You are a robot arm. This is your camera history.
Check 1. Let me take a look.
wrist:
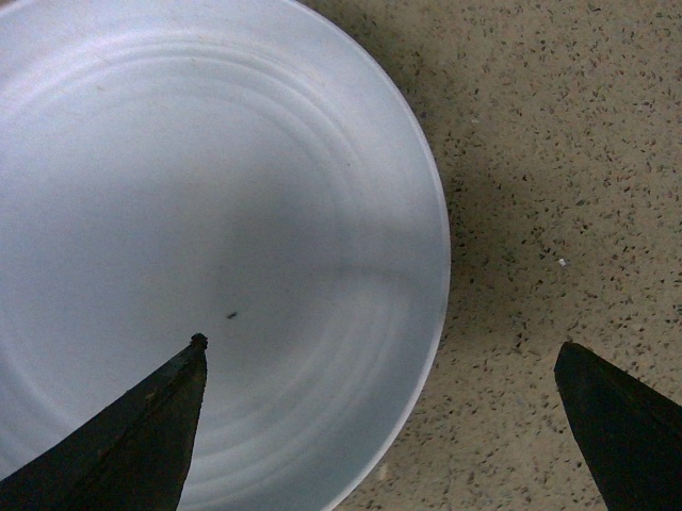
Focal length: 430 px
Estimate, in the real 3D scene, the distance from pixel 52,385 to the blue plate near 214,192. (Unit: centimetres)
9.6 cm
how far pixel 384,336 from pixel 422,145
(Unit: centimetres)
7.1 cm
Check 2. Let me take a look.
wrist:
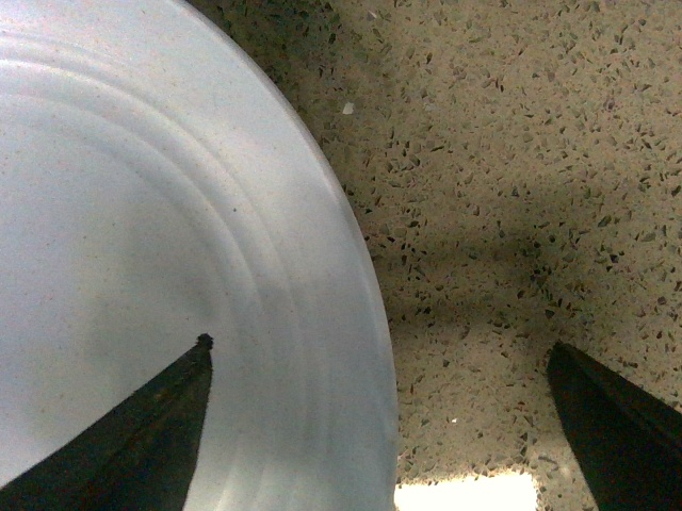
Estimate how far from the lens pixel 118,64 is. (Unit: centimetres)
10.7 cm
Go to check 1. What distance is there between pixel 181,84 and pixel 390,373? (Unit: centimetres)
14.6 cm
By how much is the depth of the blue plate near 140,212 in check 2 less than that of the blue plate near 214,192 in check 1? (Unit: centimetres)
5.9 cm
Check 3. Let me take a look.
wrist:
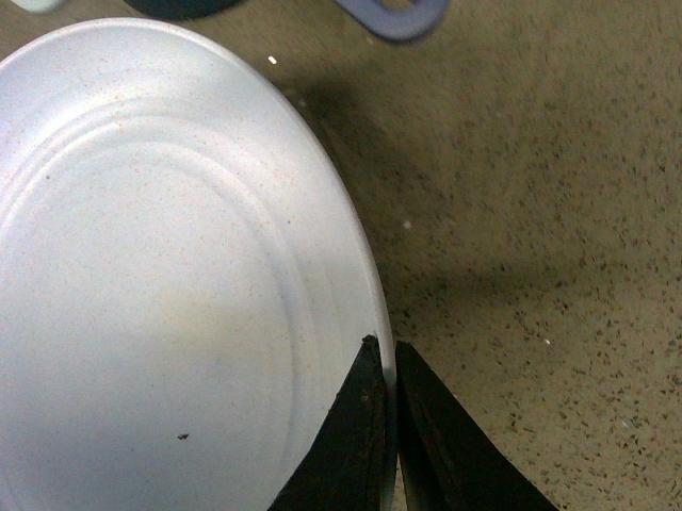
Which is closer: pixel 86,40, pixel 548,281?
Pixel 86,40
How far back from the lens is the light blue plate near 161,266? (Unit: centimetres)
14.1 cm
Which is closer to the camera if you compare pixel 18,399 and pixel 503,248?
Pixel 18,399
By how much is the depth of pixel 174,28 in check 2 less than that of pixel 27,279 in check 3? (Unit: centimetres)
6.3 cm
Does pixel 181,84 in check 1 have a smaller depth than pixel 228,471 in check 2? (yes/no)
No
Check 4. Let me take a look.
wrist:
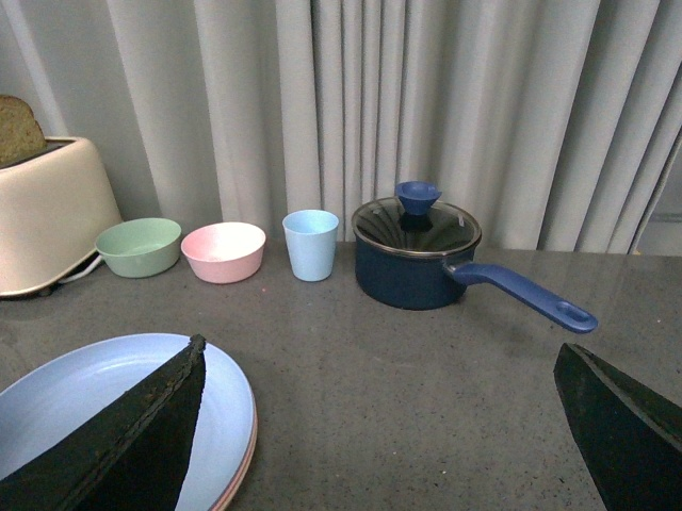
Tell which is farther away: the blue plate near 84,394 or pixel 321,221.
Pixel 321,221
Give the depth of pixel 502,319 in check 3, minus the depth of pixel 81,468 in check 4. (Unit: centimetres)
13.8 cm
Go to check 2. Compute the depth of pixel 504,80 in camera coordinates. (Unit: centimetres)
12.0 cm
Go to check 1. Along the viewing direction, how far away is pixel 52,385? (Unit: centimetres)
15.8 cm
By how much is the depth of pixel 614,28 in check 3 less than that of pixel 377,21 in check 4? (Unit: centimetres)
32.4 cm
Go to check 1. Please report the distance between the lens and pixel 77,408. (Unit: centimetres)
15.8 cm
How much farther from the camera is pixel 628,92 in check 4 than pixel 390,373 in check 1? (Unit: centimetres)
41.6 cm
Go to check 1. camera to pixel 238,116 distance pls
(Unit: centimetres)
17.8 cm
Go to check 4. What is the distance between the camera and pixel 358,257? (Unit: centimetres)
59.0 cm
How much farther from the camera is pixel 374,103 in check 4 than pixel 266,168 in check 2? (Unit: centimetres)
50.5 cm
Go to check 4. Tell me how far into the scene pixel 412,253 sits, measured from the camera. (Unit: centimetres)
51.1 cm
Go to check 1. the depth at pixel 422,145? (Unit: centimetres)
15.1 cm
